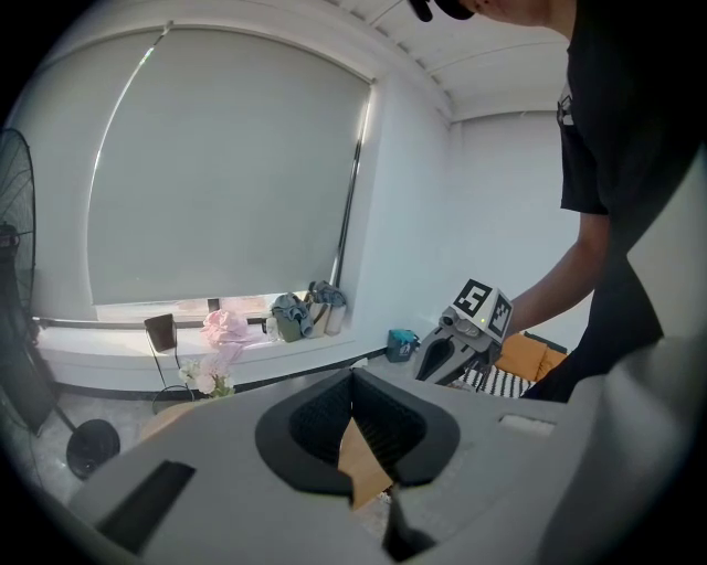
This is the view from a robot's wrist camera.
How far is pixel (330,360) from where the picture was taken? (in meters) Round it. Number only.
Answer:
1.28
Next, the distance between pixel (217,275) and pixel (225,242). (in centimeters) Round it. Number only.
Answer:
21
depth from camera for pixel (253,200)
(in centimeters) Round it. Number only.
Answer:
88
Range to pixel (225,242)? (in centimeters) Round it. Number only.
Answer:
86
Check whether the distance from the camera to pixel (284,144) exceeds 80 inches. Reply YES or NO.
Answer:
NO
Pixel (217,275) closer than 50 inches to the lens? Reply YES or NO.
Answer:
YES
